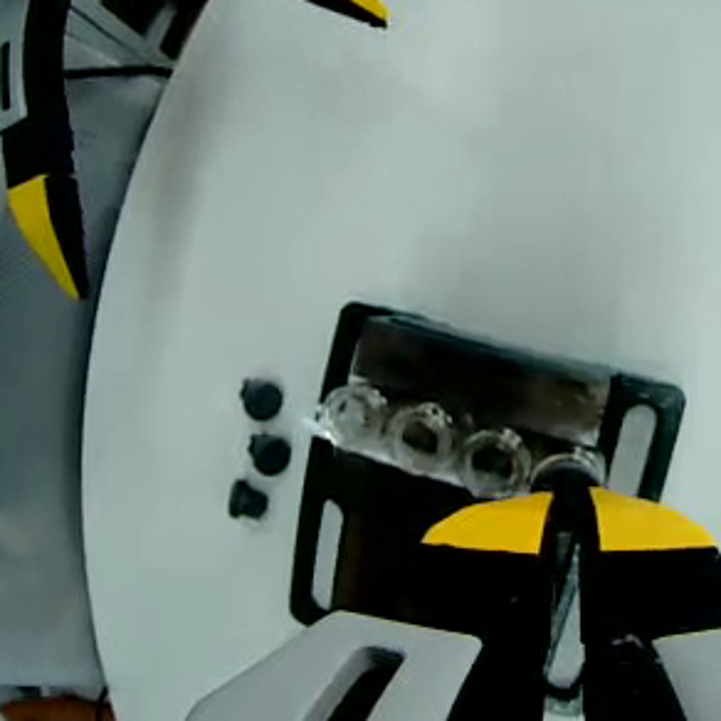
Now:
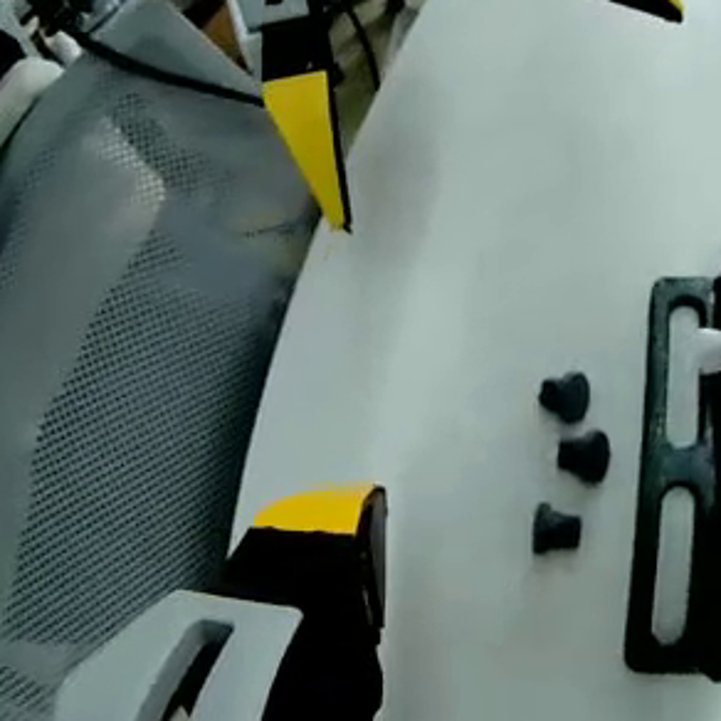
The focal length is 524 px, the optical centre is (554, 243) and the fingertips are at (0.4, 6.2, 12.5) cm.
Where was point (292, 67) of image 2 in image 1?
[22, 174]
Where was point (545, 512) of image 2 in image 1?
[240, 487]
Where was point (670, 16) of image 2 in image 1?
[375, 24]
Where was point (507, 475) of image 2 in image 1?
[217, 447]
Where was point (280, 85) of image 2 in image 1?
[16, 191]
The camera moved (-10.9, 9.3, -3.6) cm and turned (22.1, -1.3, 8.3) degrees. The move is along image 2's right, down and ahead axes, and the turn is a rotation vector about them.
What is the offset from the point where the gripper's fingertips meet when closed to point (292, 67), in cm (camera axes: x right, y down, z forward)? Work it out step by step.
Match in image 1: (22, 174)
Lens distortion: significant, but it mostly cancels in the depth
Corrected for the turn = (22, 174) rotated by (-22.1, 1.3, -8.3) degrees = (29, 459)
Disparity in y = 459 - 67 = 392 px
Pixels from centre = 459 - 243 = 216 px
Depth = (focal length * move down - pixels from centre * move ahead) / disparity = (524 * 9.3 - 216 * (-3.6)) / 392 = (4873.2 - (-777.6)) / 392 = 5650.8 / 392 = 14.4 cm
Right of the camera: about -8.3 cm
Down from the camera: about -5.5 cm
From the fingertips = (right, down, depth) - fingertips = (-8.3, -5.5, 14.4) - (0.4, 6.2, 12.5) = (-8.7, -11.7, 1.9) cm
Between the fingers? no
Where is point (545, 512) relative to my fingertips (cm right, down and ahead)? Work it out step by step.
Match in image 1: (240, 487)
Lens distortion: too large to triangulate
Estimated depth: about 16.0 cm
Right of the camera: about -0.3 cm
Down from the camera: about 9.1 cm
From the fingertips = (right, down, depth) - fingertips = (-0.3, 9.1, 16.0) - (0.4, 6.2, 12.5) = (-0.7, 2.9, 3.5) cm
Between the fingers? no
